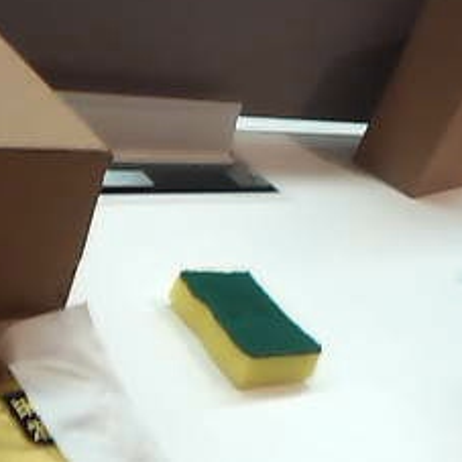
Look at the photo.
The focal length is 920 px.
the sponge at 259,349 estimated length	0.113 m
the sponge at 259,349 depth estimate	0.637 m
